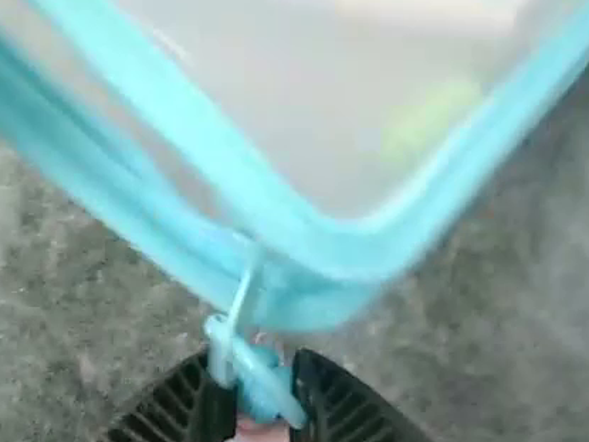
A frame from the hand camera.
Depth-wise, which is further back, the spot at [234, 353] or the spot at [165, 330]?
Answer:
spot at [165, 330]
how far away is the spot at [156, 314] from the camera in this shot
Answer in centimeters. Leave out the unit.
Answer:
21.8
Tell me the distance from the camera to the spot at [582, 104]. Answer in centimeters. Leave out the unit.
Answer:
24.1
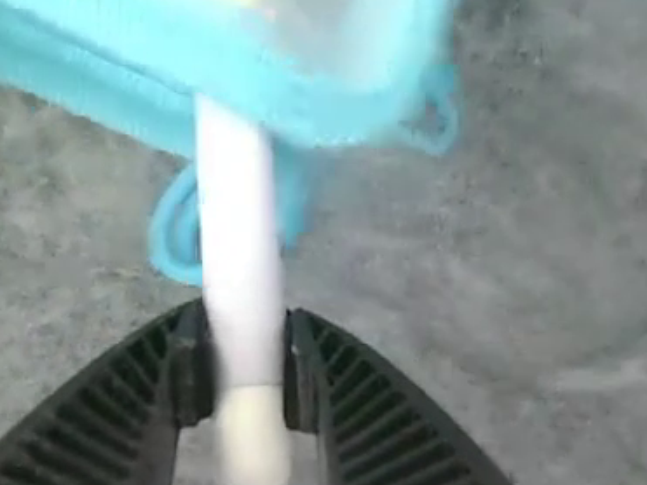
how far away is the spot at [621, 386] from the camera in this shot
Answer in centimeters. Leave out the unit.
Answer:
25.1
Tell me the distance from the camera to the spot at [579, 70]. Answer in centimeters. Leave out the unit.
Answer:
22.8
